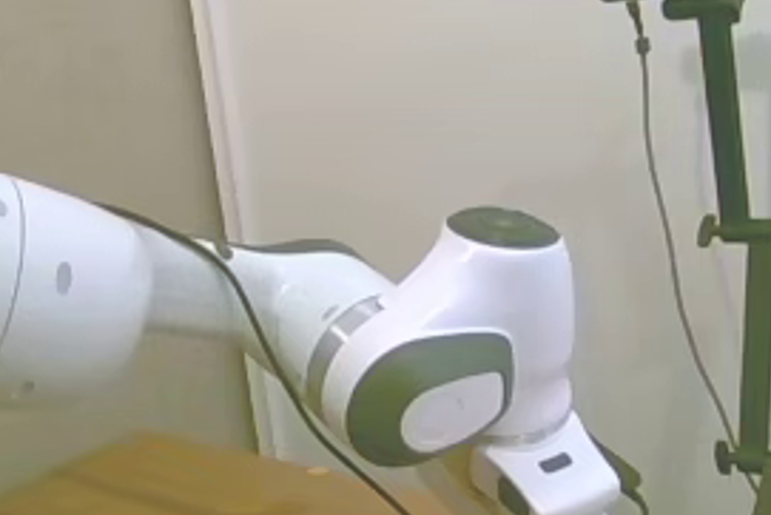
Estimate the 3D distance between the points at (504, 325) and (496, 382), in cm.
3.4
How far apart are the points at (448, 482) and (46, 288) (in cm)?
41.8
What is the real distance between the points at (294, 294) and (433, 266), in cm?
9.3
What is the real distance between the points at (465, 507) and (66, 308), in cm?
40.5
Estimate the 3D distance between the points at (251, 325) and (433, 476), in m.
0.217
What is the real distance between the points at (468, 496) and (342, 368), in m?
0.205
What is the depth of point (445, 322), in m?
0.633
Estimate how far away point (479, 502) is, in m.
0.772
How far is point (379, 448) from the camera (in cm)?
63.1
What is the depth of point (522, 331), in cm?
65.6
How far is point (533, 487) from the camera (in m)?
0.682
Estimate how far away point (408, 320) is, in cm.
63.2
